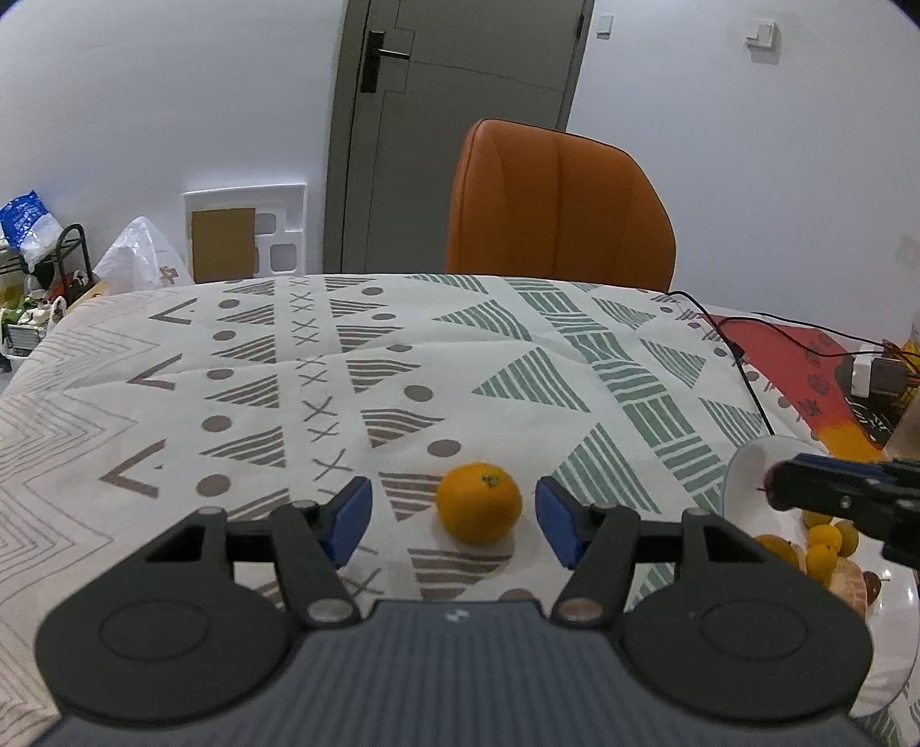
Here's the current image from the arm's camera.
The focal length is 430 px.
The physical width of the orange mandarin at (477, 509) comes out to 3.8 centimeters.
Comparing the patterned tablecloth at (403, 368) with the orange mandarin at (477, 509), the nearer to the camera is the orange mandarin.
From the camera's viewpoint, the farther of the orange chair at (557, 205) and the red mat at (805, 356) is the orange chair.
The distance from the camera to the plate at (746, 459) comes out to 21.2 centimeters.
